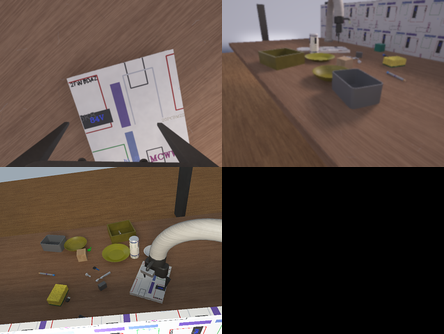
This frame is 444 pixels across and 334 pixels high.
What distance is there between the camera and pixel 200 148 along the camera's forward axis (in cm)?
21.1

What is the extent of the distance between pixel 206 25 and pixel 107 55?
153mm

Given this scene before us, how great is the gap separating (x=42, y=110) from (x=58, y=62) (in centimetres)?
8.4

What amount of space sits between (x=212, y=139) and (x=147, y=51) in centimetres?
19.2

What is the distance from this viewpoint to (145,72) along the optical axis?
170mm

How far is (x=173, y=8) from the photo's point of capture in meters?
0.169

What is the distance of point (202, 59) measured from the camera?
183 millimetres

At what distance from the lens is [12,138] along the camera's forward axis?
20.3 cm

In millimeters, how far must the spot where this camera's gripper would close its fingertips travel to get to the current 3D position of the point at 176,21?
169

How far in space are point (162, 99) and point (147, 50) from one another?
7.6 cm

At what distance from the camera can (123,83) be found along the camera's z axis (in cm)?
17.2

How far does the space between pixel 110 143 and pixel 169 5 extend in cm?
22.4

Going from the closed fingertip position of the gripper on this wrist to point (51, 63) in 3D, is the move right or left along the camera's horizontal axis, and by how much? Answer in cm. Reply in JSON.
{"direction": "left", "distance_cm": 9.3}

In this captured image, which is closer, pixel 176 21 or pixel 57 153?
pixel 176 21

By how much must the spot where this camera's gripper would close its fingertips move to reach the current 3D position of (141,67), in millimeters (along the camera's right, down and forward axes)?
(41, -69, 33)

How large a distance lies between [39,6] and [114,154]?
250 mm

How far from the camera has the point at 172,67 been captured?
6.64 inches

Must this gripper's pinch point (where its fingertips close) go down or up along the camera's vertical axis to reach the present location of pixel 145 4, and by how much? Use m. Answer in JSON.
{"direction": "up", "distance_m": 0.157}

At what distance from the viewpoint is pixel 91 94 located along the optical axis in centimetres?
17.5

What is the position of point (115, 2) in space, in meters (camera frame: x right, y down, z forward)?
(0.006, -0.115, 0.167)

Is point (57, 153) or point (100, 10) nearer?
point (100, 10)

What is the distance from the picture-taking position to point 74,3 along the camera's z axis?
16.7 cm

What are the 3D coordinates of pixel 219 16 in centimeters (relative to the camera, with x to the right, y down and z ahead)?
(15.8, -9.6, 17.2)

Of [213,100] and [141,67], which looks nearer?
[141,67]

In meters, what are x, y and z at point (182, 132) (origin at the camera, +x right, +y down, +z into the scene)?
(0.114, 0.077, 0.187)
